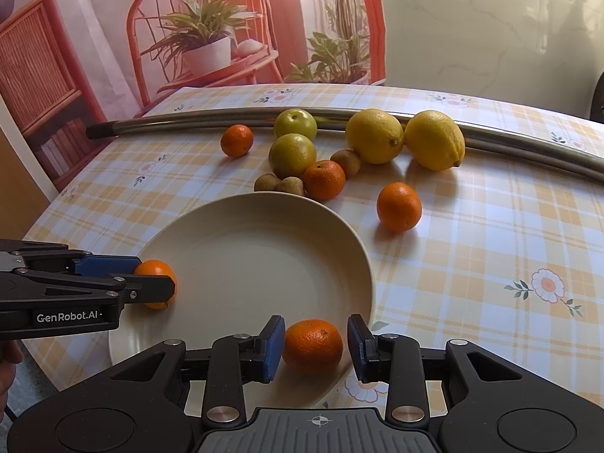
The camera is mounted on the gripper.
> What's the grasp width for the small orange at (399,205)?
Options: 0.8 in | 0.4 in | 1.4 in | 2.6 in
1.4 in
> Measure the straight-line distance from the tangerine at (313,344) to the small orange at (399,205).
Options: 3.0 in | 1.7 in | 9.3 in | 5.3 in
5.3 in
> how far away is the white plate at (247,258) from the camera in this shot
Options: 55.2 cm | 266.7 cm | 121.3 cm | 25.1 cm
25.1 cm
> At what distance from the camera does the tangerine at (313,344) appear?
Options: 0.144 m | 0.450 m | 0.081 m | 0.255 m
0.144 m
